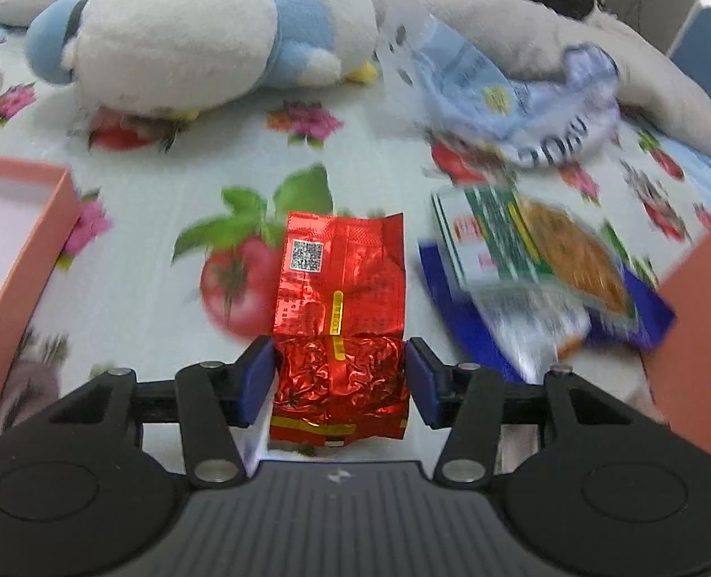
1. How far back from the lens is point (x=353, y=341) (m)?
About 0.15 metres
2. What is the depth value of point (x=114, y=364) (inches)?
About 6 inches
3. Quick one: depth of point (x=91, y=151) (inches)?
About 9 inches
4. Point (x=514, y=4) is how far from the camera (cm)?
About 39 centimetres
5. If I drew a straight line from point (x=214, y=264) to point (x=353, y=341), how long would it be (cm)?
About 9 centimetres
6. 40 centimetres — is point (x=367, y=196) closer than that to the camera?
Yep
